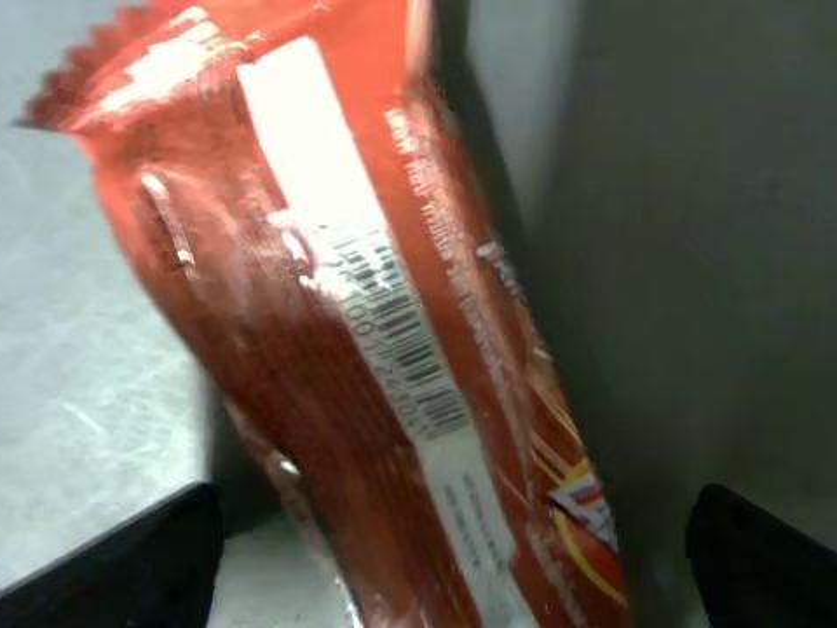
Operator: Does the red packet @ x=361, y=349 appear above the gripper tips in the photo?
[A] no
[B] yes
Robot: B
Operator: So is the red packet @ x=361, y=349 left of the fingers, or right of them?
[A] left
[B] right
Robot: A
